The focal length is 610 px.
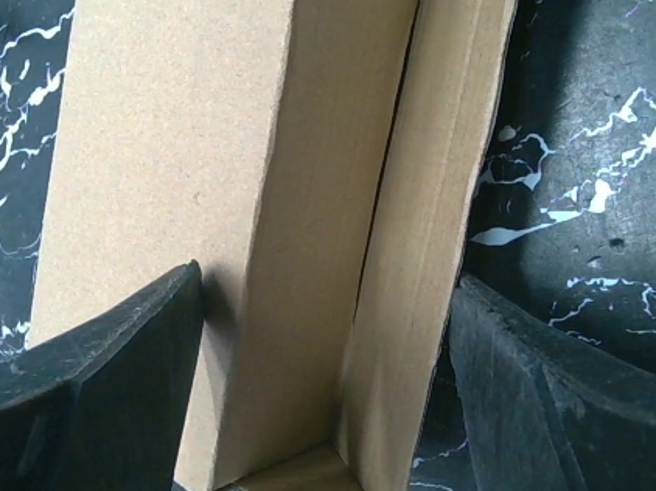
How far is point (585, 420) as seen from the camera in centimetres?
7.2

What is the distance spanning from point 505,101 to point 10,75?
0.266 metres

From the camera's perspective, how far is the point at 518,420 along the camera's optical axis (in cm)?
9.7

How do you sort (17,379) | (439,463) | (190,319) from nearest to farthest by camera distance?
(17,379), (190,319), (439,463)

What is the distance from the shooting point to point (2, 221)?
31.7 cm

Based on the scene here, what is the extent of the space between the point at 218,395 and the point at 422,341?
0.165ft

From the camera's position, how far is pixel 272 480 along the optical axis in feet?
0.523

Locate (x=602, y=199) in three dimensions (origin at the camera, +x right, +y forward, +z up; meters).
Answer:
(0.066, 0.144, 0.011)

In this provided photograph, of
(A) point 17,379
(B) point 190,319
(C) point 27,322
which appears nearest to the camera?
(A) point 17,379

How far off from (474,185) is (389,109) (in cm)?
3.4

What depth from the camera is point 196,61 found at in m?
0.148

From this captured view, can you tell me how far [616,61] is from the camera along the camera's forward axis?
141 millimetres

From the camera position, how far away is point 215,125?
145 millimetres

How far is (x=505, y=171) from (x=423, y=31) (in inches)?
1.67

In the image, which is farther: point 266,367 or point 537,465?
point 266,367

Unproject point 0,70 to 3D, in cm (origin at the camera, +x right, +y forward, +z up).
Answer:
(-17.3, 31.6, 9.3)

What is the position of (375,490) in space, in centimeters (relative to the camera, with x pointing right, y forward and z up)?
(1.2, 15.9, -6.2)

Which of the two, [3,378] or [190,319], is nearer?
[3,378]

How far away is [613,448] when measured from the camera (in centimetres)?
6.5

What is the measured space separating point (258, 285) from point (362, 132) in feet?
0.154

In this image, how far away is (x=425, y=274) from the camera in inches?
5.87

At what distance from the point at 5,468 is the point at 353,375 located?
0.115m

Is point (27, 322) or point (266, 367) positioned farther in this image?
point (27, 322)
